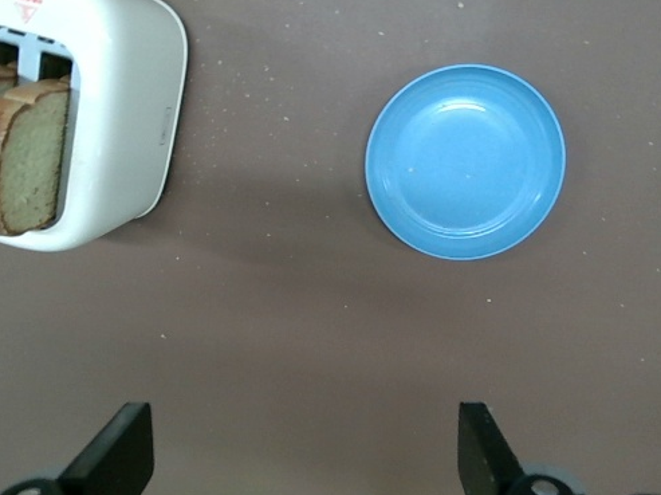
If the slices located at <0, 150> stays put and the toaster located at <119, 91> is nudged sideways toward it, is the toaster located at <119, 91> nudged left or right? Left.
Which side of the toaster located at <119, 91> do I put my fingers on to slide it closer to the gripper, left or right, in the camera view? Left.
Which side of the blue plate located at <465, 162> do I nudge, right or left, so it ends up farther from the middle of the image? Left.
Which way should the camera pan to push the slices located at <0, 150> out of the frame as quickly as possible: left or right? Right.
